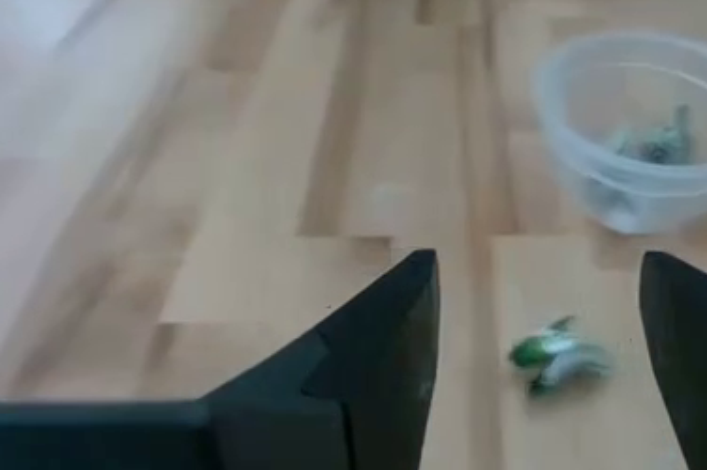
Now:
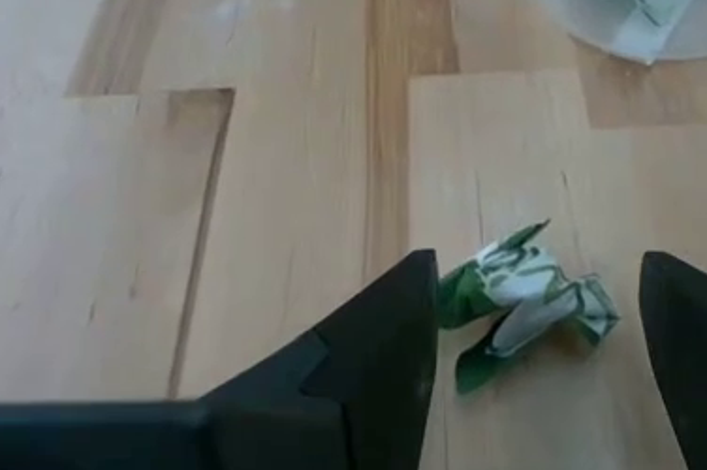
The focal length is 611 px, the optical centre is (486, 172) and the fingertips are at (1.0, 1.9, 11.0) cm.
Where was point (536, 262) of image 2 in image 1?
[568, 334]
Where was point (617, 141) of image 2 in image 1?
[612, 277]
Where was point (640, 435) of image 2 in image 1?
[644, 437]
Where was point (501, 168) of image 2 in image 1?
[546, 288]
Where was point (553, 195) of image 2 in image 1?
[576, 304]
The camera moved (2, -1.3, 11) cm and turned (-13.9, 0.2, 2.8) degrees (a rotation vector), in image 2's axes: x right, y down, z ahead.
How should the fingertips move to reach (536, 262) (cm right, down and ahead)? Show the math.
Same point in image 1: (568, 334)
Lens distortion: small
Corrected for the turn = (568, 334) rotated by (13.9, -0.2, -2.8) degrees = (567, 178)
Shift in y = 178 - 262 = -84 px
Pixels from centre = 178 - 172 = 6 px
Depth = (focal length * move down - pixels from centre * move ahead) / shift = (611 * (-1.3) - 6 * 11) / (-84) = (-794.3 - 66) / (-84) = -860.3 / (-84) = 10.2 cm
Right of the camera = (x - centre x) * depth / focal length = (536 - 486) * 10.2 / 611 = 0.8 cm
Down from the camera = (y - centre y) * depth / focal length = (262 - 172) * 10.2 / 611 = 1.5 cm
From the fingertips = (right, down, depth) - fingertips = (0.8, 1.5, 10.2) - (1.0, 1.9, 11.0) = (-0.2, -0.4, -0.8) cm
Between the fingers? yes
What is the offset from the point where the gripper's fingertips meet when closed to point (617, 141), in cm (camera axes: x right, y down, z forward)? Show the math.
Same point in image 1: (612, 277)
Lens distortion: small
Corrected for the turn = (612, 277) rotated by (13.9, -0.2, -2.8) degrees = (610, 122)
Shift in y = 122 - 141 = -19 px
Pixels from centre = 122 - 172 = -50 px
Depth = (focal length * move down - pixels from centre * move ahead) / shift = (611 * (-1.3) - (-50) * 11) / (-19) = (-794.3 - (-550)) / (-19) = -244.3 / (-19) = 12.9 cm
Right of the camera = (x - centre x) * depth / focal length = (617 - 486) * 12.9 / 611 = 2.8 cm
Down from the camera = (y - centre y) * depth / focal length = (141 - 172) * 12.9 / 611 = -0.7 cm
From the fingertips = (right, down, depth) - fingertips = (2.8, -0.7, 12.9) - (1.0, 1.9, 11.0) = (1.8, -2.6, 1.9) cm
Between the fingers? no
